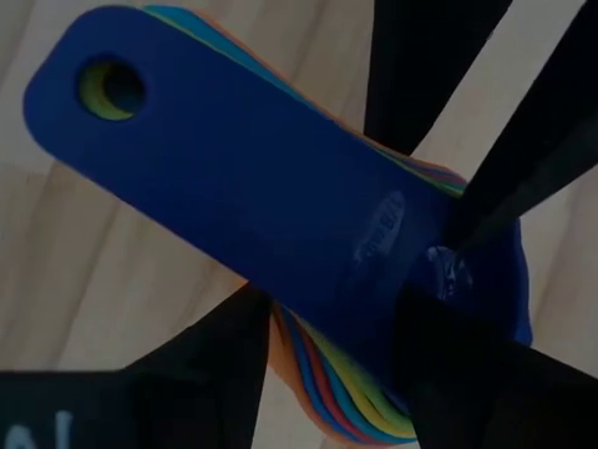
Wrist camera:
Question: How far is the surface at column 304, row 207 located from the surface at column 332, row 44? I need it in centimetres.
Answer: about 11.6 centimetres

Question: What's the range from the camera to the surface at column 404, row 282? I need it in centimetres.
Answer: about 8.6 centimetres

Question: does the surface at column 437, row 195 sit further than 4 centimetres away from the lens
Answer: yes

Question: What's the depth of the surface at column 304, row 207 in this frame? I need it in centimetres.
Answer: about 7.9 centimetres

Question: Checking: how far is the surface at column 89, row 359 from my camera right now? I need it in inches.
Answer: about 5.8 inches

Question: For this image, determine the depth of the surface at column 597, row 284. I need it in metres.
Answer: about 0.224 metres

